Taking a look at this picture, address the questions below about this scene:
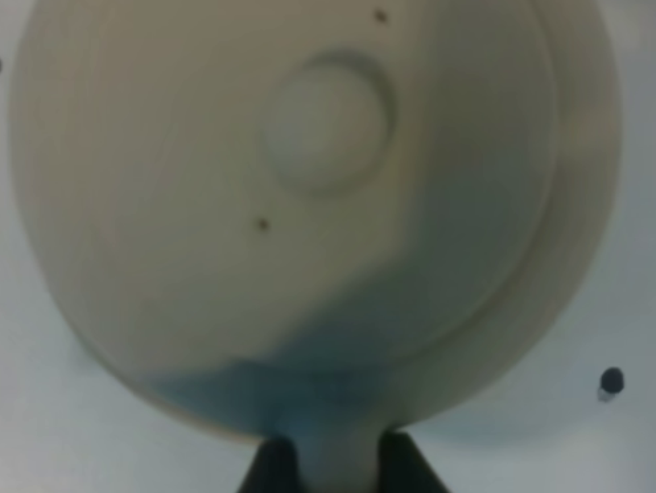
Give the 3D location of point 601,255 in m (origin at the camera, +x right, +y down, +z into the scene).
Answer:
(0.059, 0.002, 0.176)

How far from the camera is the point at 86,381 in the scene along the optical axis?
0.17 m

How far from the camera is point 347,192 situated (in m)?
0.17

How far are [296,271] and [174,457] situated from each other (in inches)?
1.89

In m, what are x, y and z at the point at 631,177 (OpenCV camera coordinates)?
(0.066, -0.015, 0.177)

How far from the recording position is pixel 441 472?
0.570 ft

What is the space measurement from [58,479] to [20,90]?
0.267 feet

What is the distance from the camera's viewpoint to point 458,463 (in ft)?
0.57

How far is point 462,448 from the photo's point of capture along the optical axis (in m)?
0.17

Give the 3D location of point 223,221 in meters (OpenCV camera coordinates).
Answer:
(-0.022, -0.005, 0.164)

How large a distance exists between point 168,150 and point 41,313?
44mm

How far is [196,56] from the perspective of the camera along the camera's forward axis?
16.2 centimetres

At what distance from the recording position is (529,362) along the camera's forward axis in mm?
175

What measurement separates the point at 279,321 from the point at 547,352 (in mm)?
60

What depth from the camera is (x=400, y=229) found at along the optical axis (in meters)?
0.17

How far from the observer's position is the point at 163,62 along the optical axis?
0.16m

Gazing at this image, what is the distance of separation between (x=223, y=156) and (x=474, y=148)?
53 mm
